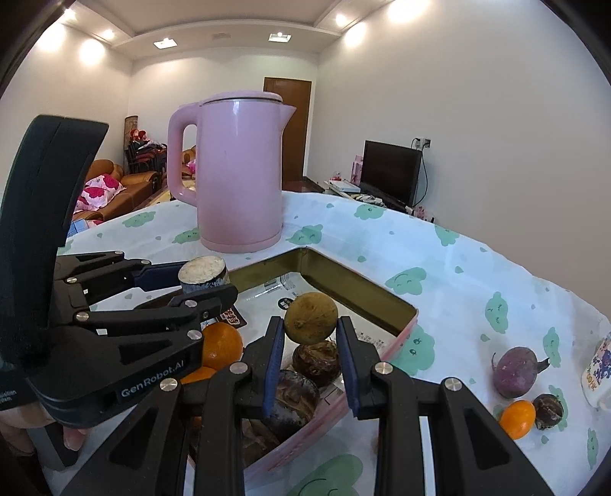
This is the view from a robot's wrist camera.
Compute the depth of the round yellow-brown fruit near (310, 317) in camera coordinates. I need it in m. It's about 0.110 m away.
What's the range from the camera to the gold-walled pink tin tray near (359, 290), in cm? Around 23.1 cm.
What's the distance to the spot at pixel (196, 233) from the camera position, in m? Around 0.372 m.
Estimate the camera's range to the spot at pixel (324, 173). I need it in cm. Around 337.3 cm.
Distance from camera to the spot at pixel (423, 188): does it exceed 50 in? yes
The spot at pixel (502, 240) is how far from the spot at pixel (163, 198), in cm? Roughly 237.5 cm.
